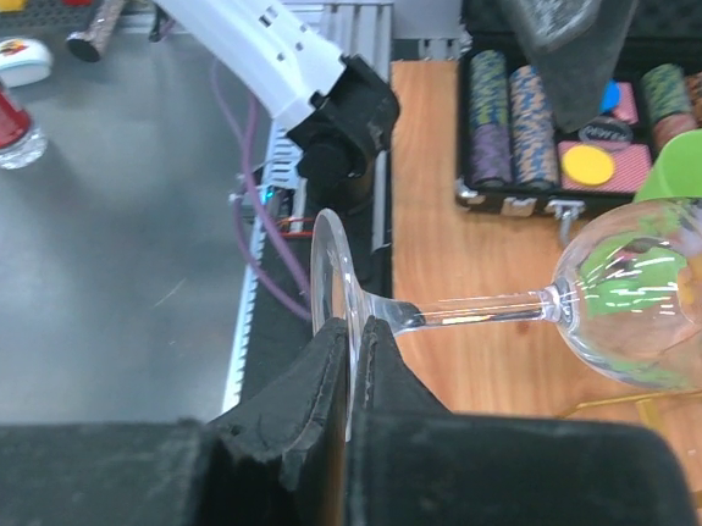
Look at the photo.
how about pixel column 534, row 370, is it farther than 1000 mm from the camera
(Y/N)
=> N
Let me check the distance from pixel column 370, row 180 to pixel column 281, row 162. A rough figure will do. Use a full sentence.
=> The estimated distance from pixel column 281, row 162 to pixel column 370, row 180 is 118 mm.
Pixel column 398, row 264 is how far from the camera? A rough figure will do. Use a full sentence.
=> The photo places pixel column 398, row 264 at a depth of 500 mm.
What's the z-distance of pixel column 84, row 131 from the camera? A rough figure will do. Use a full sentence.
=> The distance between the lens and pixel column 84, row 131 is 609 mm.
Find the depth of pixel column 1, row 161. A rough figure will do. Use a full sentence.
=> The distance between the lens and pixel column 1, row 161 is 570 mm.
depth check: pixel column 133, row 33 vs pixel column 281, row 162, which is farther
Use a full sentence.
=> Comparing how far pixel column 133, row 33 and pixel column 281, row 162 are from the camera, the farther is pixel column 133, row 33.
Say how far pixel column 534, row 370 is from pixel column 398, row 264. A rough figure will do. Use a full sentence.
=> As the crow flies, pixel column 534, row 370 to pixel column 398, row 264 is 155 mm.
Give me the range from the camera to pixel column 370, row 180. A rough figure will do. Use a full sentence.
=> From where the picture was taken, pixel column 370, row 180 is about 503 mm away.
